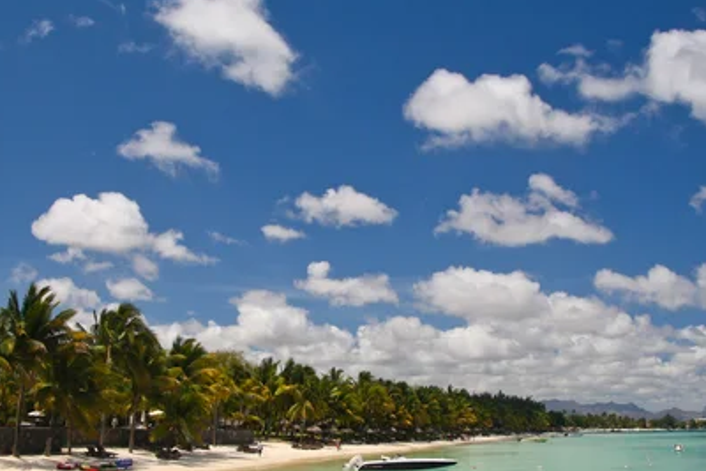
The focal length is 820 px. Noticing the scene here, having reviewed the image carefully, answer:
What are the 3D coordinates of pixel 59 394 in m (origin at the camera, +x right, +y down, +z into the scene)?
(-16.20, 8.77, 45.25)

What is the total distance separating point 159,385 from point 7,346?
13400mm

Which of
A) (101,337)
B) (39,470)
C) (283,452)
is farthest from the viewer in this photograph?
(283,452)

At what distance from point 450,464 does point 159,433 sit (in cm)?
2267

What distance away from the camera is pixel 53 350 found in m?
45.4

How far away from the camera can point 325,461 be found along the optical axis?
237 ft

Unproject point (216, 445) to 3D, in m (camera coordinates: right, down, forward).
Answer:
(-12.20, 18.76, 72.97)

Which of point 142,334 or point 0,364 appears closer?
point 0,364

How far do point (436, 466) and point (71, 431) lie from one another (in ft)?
88.4

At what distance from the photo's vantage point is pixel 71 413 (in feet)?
150

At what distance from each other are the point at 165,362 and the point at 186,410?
12.3ft

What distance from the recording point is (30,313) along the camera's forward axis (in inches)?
1738

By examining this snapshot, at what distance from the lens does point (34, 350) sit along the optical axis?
1701 inches

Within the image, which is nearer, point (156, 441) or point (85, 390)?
point (85, 390)

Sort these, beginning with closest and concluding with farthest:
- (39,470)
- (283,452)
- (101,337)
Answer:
(39,470), (101,337), (283,452)

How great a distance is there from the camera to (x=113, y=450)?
57.2 meters

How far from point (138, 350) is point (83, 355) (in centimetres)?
820

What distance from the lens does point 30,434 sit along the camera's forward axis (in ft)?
160

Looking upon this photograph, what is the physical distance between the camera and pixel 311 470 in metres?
60.5

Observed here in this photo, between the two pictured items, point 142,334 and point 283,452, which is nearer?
point 142,334

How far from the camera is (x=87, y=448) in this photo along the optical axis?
52.4 metres

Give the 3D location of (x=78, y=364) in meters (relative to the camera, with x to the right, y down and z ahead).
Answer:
(-15.40, 7.25, 46.08)

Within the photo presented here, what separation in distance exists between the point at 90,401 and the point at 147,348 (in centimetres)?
925
